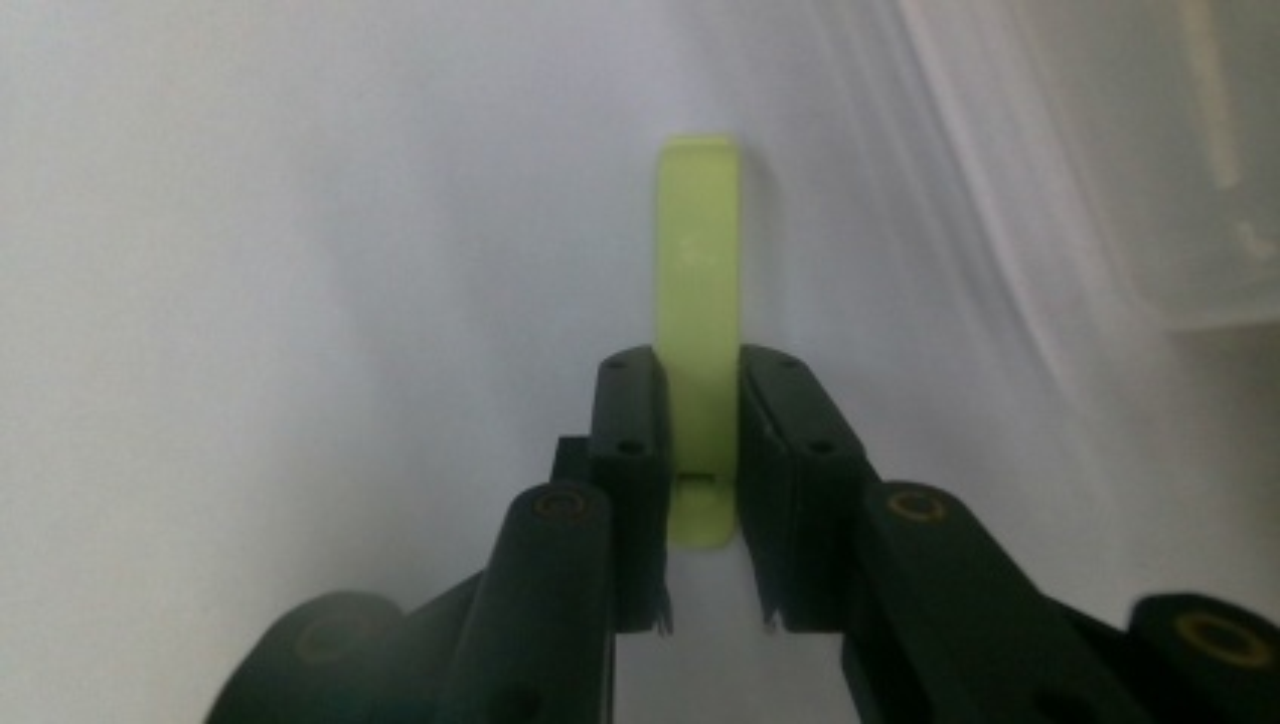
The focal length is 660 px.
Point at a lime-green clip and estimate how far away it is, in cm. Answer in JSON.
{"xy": [695, 345], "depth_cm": 8.8}
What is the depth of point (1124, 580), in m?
0.10
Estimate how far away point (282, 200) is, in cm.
12.7
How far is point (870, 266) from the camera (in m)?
0.11
